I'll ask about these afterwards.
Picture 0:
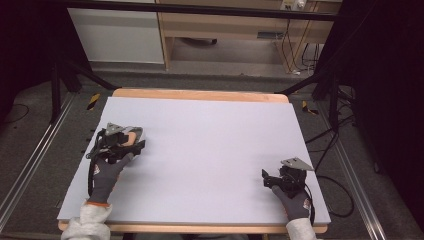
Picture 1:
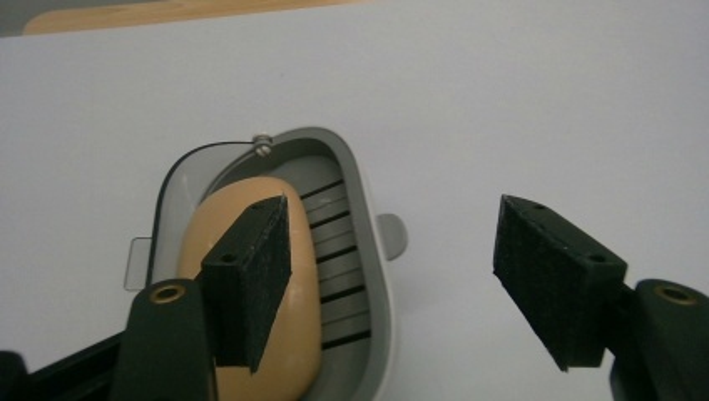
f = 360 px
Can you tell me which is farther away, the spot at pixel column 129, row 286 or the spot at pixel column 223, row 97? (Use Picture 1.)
spot at pixel column 223, row 97
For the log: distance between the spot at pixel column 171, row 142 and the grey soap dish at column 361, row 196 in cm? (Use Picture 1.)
14.3
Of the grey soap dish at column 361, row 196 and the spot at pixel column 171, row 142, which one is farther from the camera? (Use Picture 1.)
spot at pixel column 171, row 142
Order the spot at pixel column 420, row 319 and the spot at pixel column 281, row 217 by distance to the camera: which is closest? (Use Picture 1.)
spot at pixel column 281, row 217
